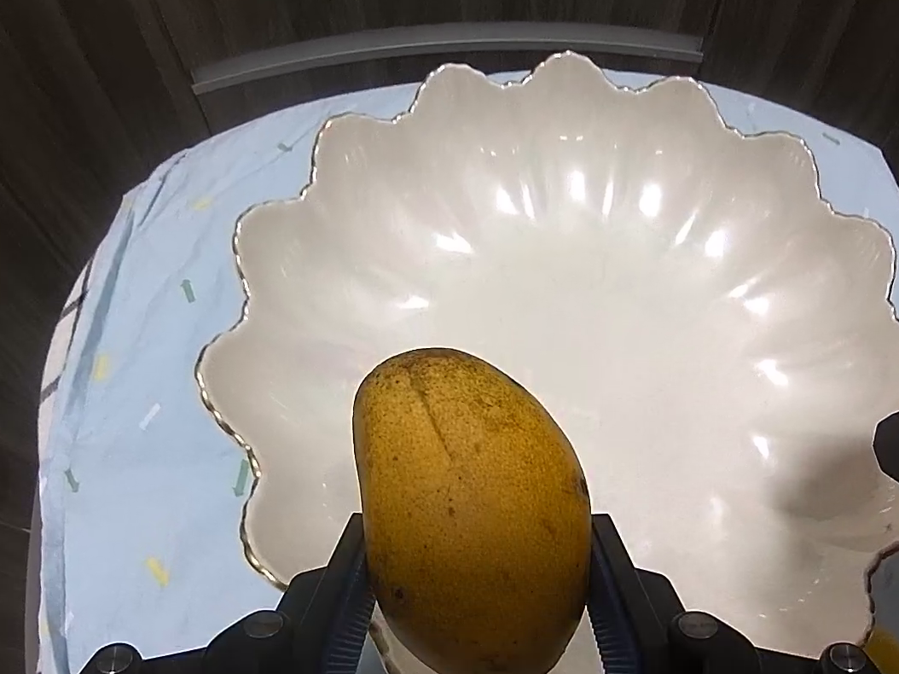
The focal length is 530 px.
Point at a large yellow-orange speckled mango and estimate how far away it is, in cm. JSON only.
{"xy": [468, 477], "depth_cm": 9.5}
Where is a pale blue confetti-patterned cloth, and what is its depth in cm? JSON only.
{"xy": [142, 481], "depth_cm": 20.1}
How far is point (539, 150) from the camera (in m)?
0.24
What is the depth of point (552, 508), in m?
0.10
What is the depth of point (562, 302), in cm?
23.8
